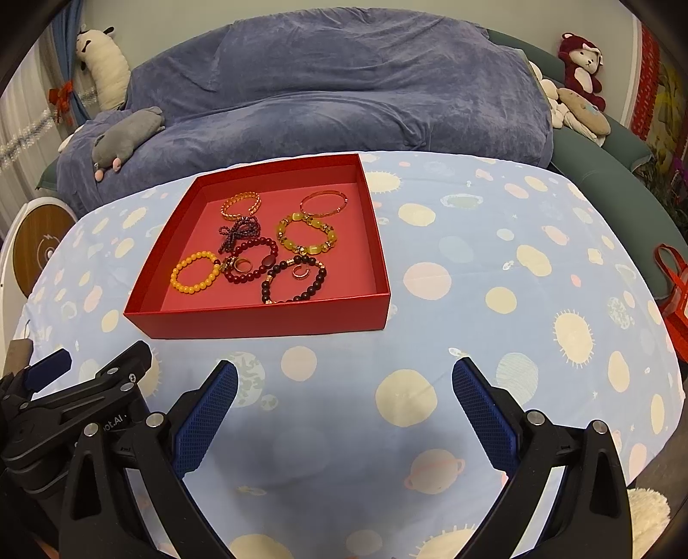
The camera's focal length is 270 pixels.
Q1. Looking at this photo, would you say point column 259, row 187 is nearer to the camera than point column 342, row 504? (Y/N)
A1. N

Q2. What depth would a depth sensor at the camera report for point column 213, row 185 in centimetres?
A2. About 33.9 cm

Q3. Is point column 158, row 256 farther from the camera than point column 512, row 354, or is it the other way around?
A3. Point column 158, row 256

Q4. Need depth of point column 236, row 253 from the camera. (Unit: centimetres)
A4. About 28.4 cm

